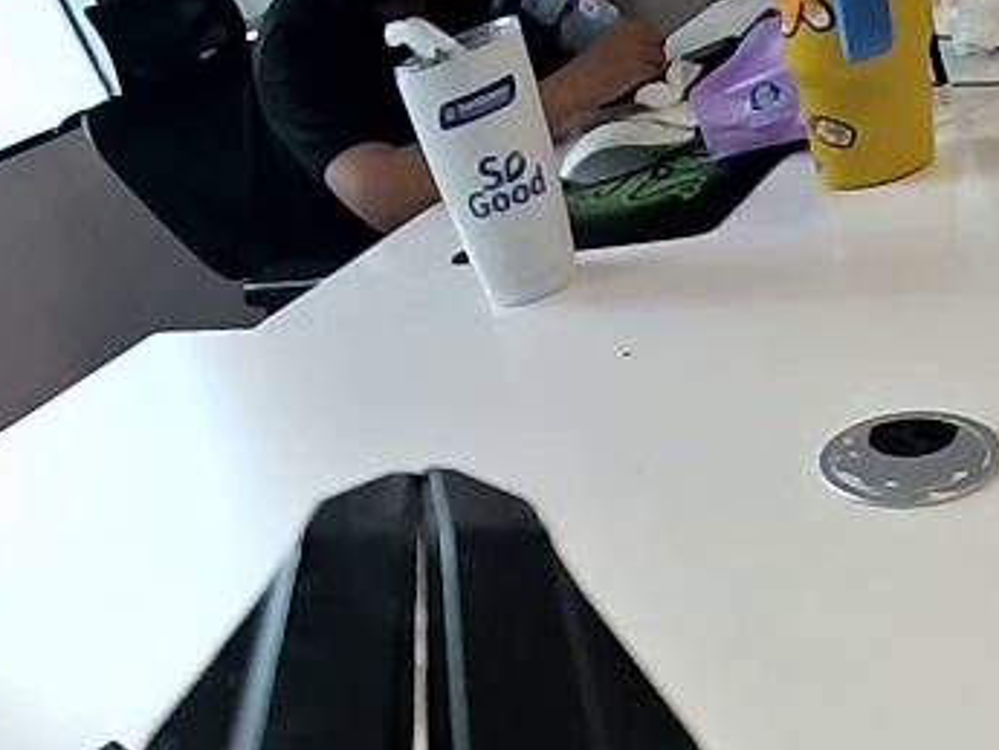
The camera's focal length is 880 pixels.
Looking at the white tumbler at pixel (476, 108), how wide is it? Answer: Approximately 76 millimeters.
